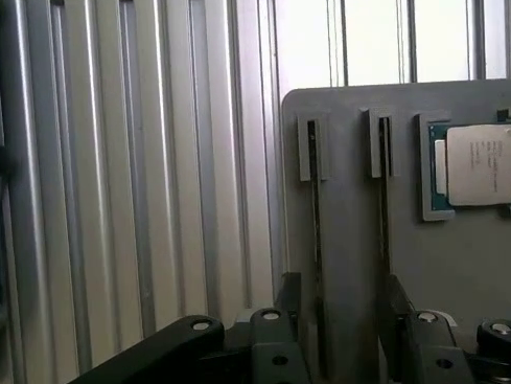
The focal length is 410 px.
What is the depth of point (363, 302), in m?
0.234
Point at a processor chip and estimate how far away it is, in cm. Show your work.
Location: (483, 151)
Opposite edges: (482, 125), (482, 204)
Size in the image = 204 − 125 = 79 px
Real size ≈ 4.2 cm
Distance = focal length × real size / size in the image = 410 × 4.2 / 79 = 21.8 cm
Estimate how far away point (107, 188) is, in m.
0.242
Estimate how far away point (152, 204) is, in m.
0.242
